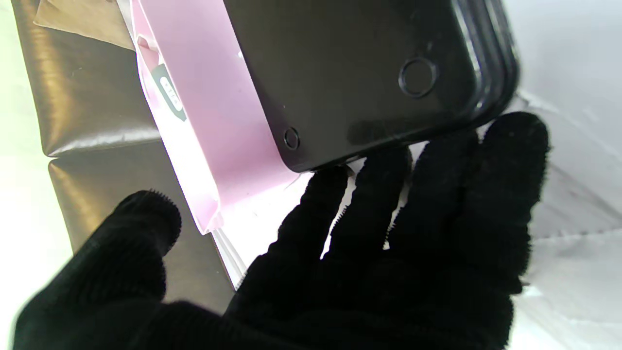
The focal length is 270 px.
In the real scene, point (x=76, y=79) and point (x=262, y=285) are separated by 57.3 centimetres, point to point.
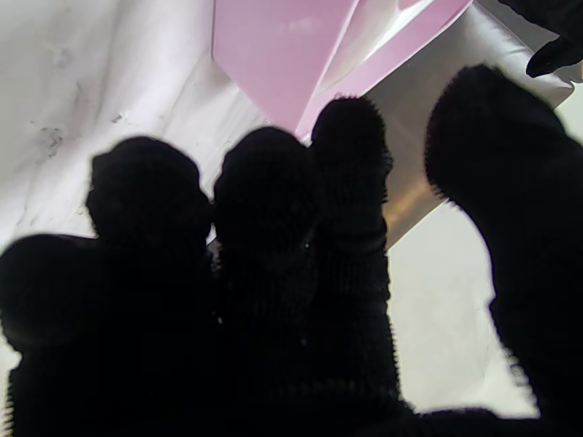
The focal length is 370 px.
In the real scene, point (x=516, y=217) and point (x=434, y=219) are separated by 47.0 centimetres, point to point.
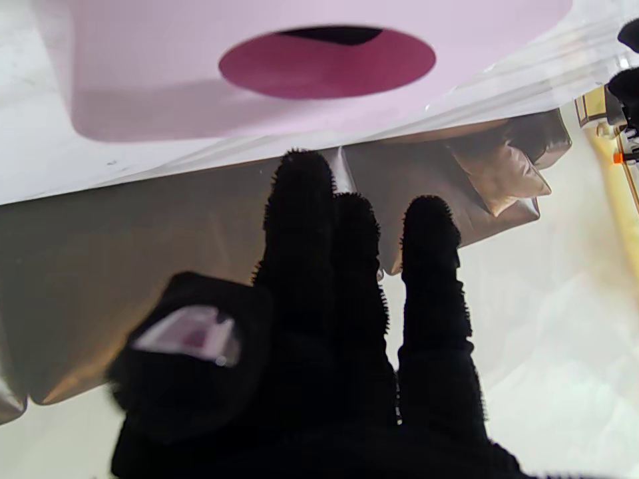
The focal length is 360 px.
In the real scene, point (x=592, y=211) and point (x=56, y=368) are separated by 94.2 centimetres, point to point.
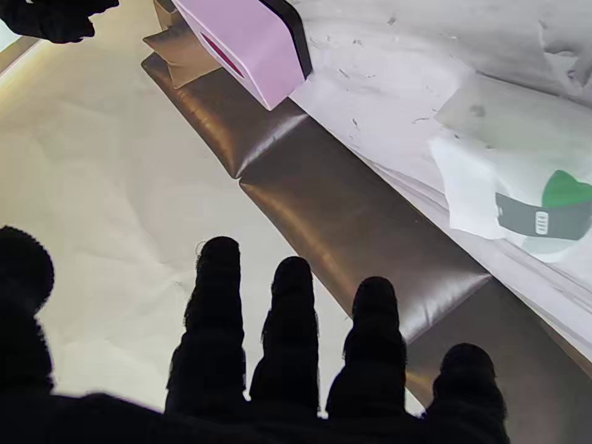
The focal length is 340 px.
In the real scene, point (x=13, y=142) and point (x=113, y=264) are separated by 43.1 centimetres, point to point.
